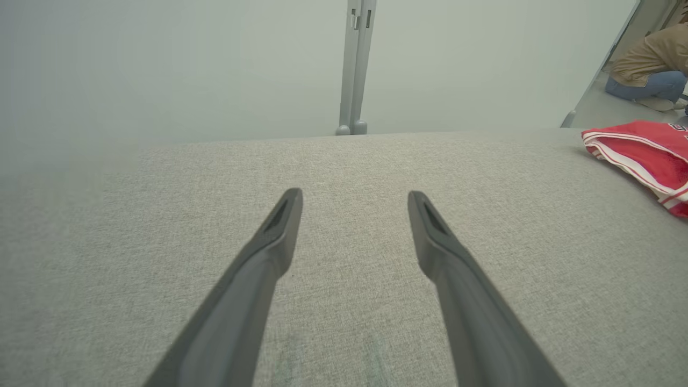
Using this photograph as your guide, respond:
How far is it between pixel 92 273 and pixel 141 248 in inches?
1.31

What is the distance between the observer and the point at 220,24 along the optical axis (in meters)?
0.477

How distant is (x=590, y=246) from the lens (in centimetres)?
23.1

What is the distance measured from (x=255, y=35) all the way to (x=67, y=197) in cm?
41.5

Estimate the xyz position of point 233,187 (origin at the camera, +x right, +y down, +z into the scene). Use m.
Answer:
(-0.108, 0.003, 0.259)

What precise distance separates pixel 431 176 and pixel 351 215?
0.117 m

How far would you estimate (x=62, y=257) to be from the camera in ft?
0.614

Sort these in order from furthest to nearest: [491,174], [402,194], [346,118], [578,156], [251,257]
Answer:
[346,118]
[578,156]
[491,174]
[402,194]
[251,257]

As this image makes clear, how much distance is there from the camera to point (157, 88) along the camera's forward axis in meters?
0.503

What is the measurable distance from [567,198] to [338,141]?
0.282m

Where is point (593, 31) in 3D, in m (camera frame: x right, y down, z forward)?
(0.773, -0.471, 0.758)

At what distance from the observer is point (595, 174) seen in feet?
1.111

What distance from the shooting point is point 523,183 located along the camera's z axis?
30.1 centimetres

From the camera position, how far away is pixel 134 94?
496mm

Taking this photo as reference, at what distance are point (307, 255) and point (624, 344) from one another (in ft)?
0.765

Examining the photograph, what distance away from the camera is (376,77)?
640 mm

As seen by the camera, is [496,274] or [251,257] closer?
[251,257]

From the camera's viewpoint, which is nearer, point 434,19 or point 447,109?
point 434,19

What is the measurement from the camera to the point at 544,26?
2.286 ft

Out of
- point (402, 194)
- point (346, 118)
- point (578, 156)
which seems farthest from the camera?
point (346, 118)

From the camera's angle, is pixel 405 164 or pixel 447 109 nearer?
pixel 405 164

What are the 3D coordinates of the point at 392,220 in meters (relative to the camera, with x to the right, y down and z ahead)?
(0.045, 0.032, 0.237)

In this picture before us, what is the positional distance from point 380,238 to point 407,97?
22.52 inches
